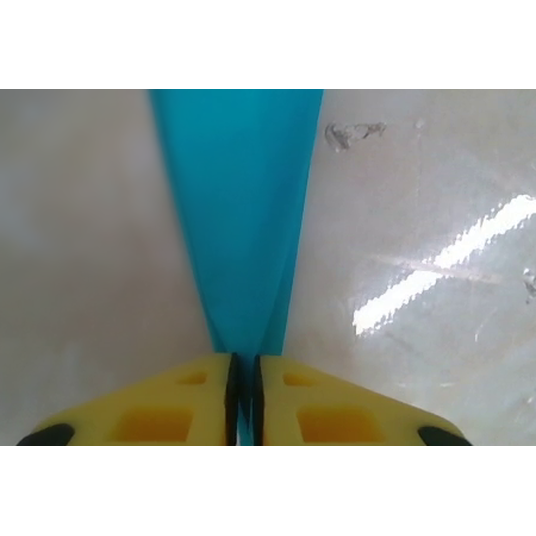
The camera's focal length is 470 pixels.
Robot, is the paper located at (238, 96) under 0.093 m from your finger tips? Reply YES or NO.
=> YES
